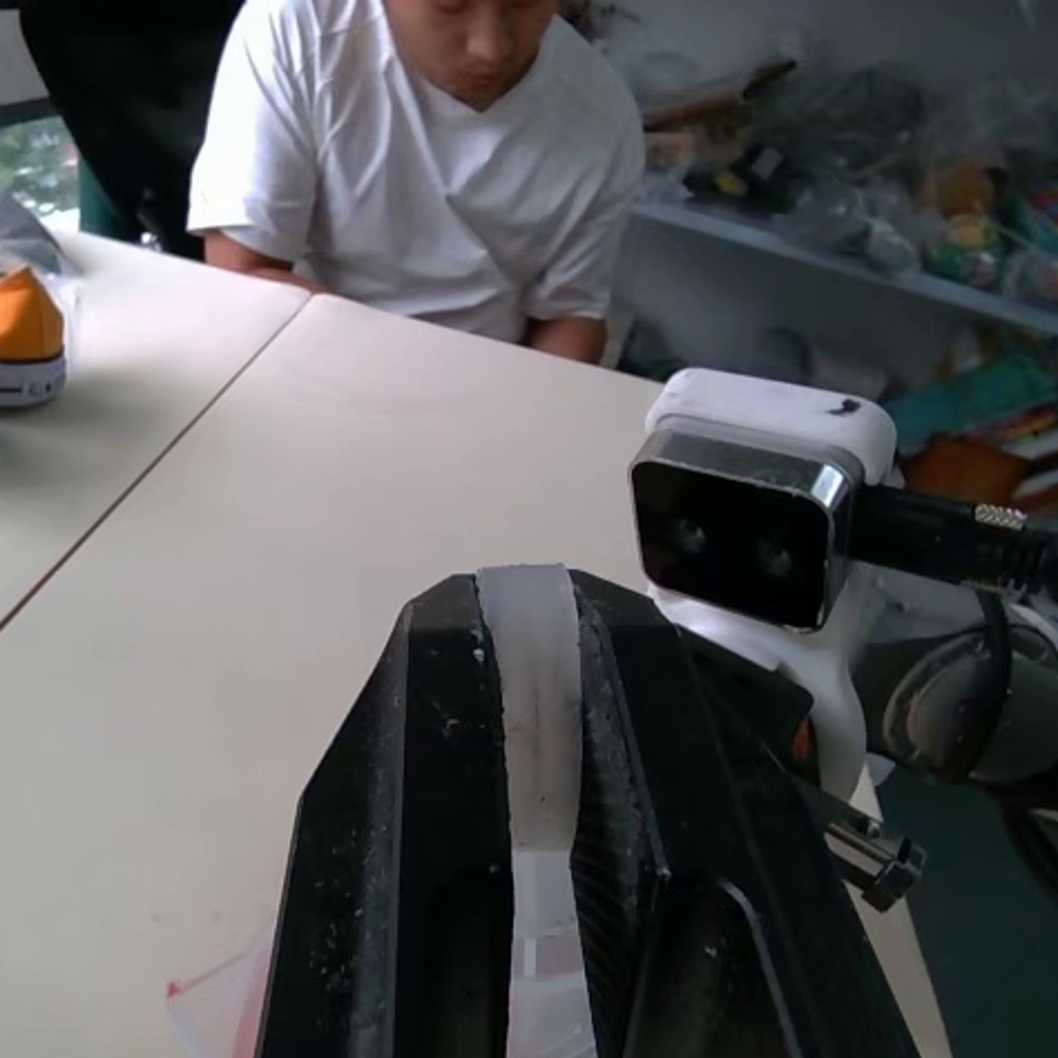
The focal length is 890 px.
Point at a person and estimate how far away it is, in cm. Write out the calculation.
Location: (420, 146)
Edges: (213, 97), (634, 197)
Span in pixels = √((634 − 213)² + (197 − 97)²) = 433 px
Actual span ≈ 45.9 cm
Depth = focal length × actual span / span in pixels = 890 × 45.9 / 433 = 94.3 cm
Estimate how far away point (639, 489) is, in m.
0.182
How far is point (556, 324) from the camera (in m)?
1.042
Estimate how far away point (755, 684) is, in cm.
18.9
